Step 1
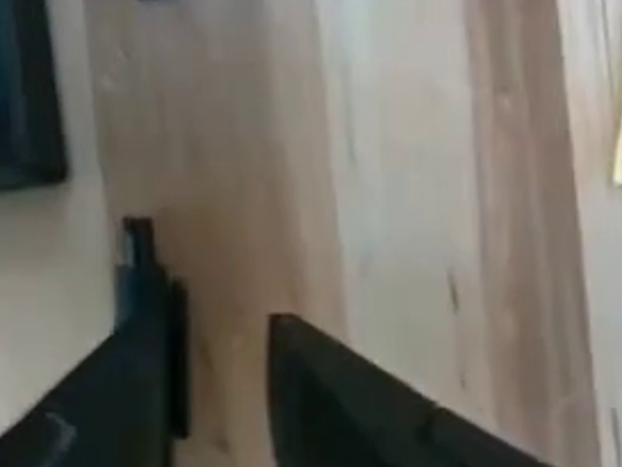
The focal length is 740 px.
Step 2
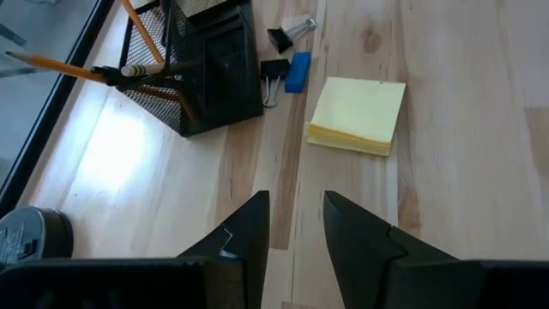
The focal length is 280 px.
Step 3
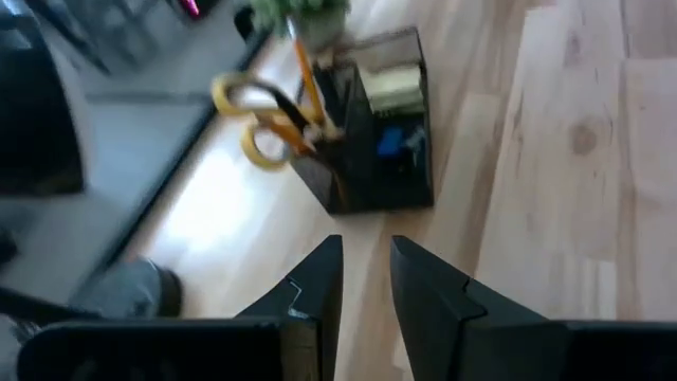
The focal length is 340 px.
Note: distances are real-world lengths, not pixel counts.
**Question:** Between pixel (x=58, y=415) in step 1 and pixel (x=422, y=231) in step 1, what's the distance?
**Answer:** 8.9 cm

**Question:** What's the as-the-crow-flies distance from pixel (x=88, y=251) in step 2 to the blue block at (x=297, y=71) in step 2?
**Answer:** 31.2 cm

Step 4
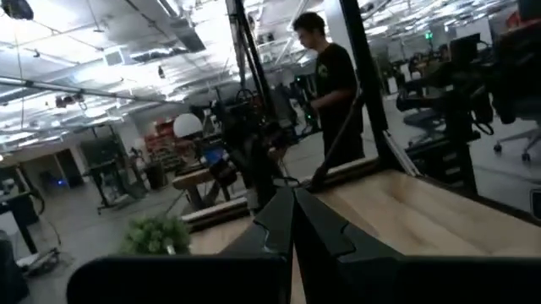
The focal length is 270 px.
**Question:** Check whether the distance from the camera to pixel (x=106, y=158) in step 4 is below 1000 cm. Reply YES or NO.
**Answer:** YES

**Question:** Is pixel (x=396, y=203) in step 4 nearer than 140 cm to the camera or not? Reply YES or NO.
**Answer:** YES

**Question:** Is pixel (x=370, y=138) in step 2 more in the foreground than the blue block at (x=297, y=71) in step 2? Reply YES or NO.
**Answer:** YES

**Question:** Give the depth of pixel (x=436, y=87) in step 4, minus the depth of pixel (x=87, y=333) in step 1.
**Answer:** 71.2 cm

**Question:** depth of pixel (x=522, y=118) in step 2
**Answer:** 22.0 cm

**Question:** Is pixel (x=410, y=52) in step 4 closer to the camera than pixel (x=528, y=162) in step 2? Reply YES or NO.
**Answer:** NO

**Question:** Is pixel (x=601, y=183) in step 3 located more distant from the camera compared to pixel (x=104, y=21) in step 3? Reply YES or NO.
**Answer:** NO

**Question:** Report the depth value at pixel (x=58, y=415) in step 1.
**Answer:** 6.8 cm

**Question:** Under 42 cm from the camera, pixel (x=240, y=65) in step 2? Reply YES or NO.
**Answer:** YES

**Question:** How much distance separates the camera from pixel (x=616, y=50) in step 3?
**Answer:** 33.4 cm

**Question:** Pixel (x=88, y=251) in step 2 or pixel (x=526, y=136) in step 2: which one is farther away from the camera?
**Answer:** Pixel (x=88, y=251) in step 2

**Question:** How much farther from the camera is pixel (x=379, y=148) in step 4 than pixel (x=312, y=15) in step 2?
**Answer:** 44.3 cm

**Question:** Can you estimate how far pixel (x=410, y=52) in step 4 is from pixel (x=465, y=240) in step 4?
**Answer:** 390.1 cm

